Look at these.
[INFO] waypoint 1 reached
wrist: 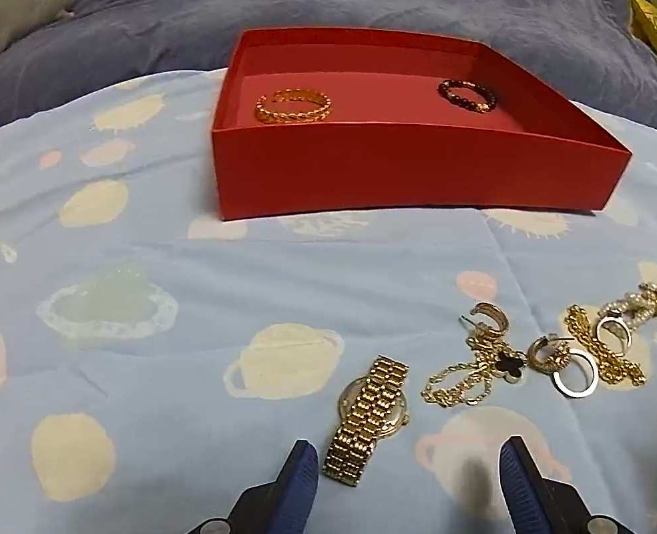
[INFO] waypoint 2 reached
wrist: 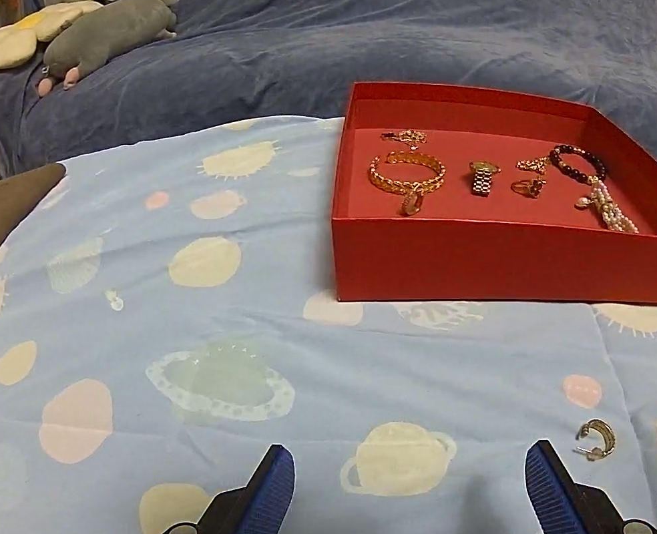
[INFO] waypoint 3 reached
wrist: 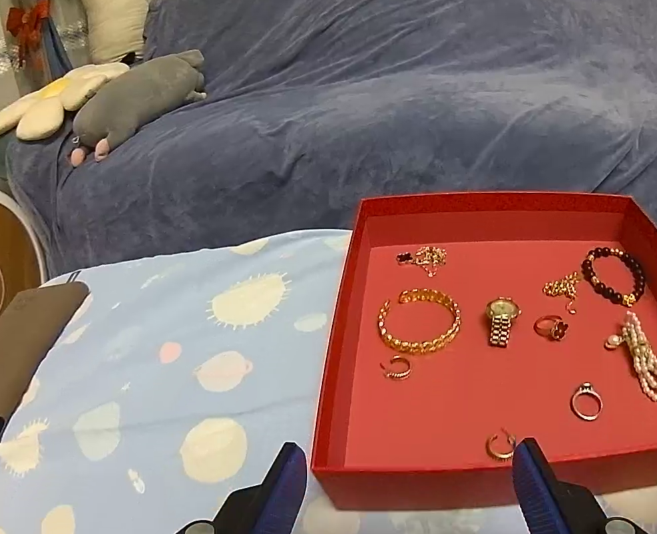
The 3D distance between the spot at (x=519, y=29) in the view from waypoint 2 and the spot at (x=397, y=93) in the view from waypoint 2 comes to 873 mm.
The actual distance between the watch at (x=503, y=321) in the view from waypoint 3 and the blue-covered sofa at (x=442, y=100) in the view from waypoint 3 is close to 627 mm.
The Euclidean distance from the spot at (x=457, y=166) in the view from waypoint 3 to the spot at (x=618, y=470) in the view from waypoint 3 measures 662 mm.
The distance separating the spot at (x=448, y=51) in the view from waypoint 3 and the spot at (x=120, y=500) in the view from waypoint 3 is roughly 1117 mm.
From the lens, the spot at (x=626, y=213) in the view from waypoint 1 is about 249 mm away.
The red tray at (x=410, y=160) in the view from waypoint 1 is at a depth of 195 mm.
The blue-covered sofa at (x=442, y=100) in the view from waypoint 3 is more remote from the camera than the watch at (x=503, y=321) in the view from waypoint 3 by 498 mm.
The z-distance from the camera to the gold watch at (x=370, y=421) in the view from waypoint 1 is 125 mm.
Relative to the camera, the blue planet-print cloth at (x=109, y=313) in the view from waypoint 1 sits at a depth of 158 mm.
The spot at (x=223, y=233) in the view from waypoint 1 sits 196 mm from the camera.
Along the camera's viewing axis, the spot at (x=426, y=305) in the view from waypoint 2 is 202 mm out.
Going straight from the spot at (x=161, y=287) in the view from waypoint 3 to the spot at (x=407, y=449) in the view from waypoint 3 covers 287 mm.
